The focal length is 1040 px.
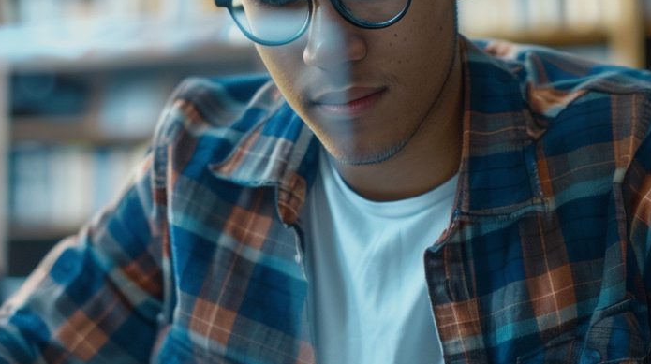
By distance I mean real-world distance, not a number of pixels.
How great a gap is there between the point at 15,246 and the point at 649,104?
1.99 ft

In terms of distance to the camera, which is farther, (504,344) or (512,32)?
(512,32)

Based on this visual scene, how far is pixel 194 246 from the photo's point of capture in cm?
111

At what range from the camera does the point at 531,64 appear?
114 centimetres

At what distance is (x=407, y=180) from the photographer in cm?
112

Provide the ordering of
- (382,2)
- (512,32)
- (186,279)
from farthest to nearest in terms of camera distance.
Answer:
(512,32), (186,279), (382,2)

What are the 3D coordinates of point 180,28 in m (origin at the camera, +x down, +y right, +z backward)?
(-0.13, -0.12, -0.89)

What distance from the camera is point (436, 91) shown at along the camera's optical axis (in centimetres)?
105

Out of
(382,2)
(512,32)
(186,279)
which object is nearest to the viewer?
(382,2)

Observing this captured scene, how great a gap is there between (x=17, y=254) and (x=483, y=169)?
47 centimetres

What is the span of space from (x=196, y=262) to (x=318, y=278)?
13 centimetres

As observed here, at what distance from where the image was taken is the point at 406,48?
38.5 inches

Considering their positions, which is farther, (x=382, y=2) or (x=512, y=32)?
(x=512, y=32)

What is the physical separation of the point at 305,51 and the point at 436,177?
28 centimetres

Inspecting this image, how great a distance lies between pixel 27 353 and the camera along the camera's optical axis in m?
1.05

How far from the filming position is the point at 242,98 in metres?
1.22

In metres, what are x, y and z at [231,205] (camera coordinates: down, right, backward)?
(0.02, -0.10, -1.12)

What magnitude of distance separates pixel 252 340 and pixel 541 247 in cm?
29

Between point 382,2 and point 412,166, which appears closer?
point 382,2

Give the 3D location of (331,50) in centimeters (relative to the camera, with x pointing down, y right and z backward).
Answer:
(-12, 1, -94)

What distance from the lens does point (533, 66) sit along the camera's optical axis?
3.72 ft

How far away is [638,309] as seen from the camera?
97cm

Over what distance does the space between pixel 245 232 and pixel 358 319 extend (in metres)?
0.16
